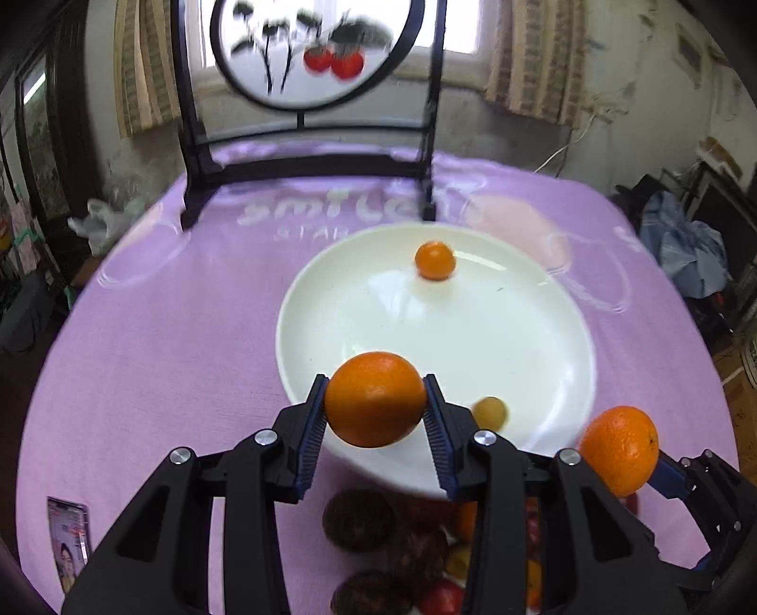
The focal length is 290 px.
Prompt: Using top-left origin pixel coordinates, which of the smooth orange seen at (374, 399) or the small orange fruit seen at (434, 260) has the maximum vertical coordinate?
Response: the smooth orange

Prompt: Scanning the photo from top to bottom, which of the smooth orange seen at (374, 399) or the small orange fruit seen at (434, 260) would you reach last?
Response: the smooth orange

